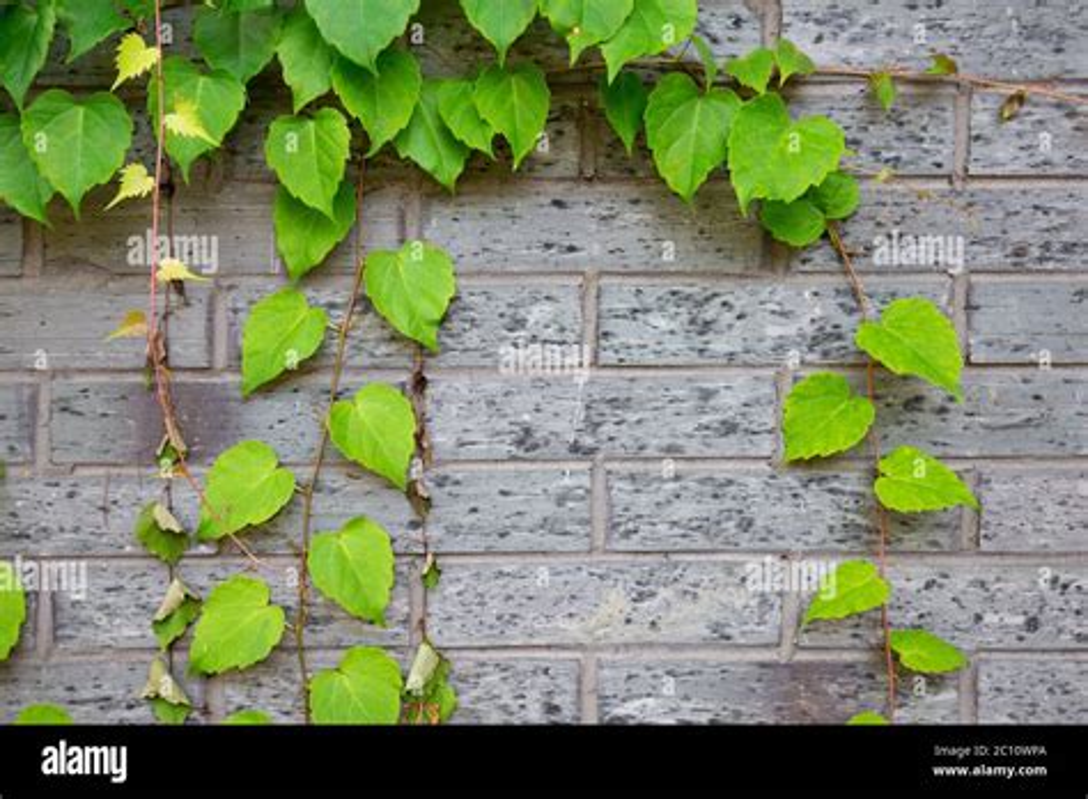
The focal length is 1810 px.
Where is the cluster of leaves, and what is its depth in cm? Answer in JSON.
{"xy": [898, 469], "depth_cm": 116.9}
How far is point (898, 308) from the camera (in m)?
1.159
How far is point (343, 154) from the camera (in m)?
1.138
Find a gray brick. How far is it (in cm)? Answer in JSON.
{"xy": [455, 338], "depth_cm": 117.9}
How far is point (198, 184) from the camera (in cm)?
117.9
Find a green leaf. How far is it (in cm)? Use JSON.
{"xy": [76, 141], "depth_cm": 112.7}
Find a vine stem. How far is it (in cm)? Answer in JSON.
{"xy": [322, 458], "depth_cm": 118.7}
